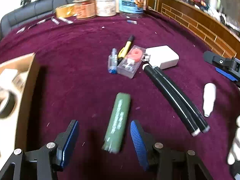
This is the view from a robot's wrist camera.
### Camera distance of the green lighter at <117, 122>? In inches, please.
The green lighter at <117, 122> sits about 5.5 in away.

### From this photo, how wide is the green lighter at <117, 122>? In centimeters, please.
I'd estimate 2.2 cm.

